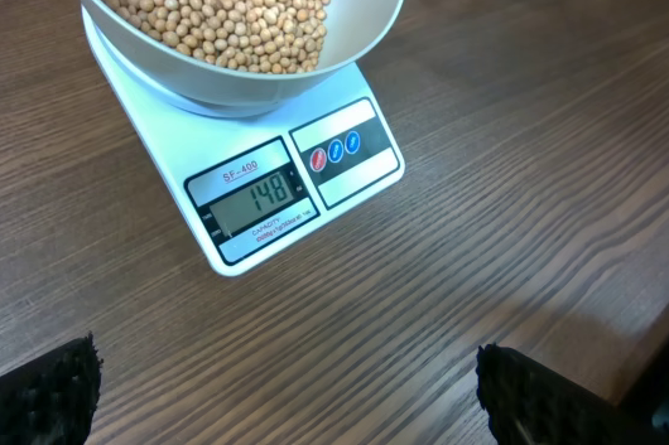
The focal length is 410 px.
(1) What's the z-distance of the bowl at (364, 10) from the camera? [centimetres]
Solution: Roughly 22.3 centimetres.
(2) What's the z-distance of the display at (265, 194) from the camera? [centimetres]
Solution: Roughly 24.6 centimetres.
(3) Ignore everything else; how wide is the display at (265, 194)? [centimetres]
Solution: Roughly 2.0 centimetres.
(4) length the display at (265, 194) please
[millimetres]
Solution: Roughly 49 millimetres.
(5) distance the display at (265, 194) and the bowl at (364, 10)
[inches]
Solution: Roughly 4.6 inches.
